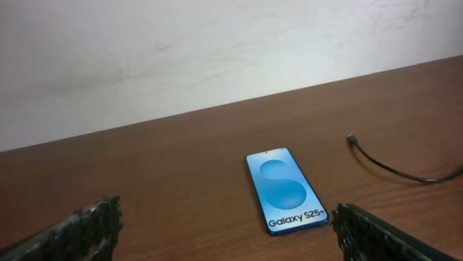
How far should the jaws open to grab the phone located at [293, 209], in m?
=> 0.074 m
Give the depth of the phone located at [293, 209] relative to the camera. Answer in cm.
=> 29.5 cm
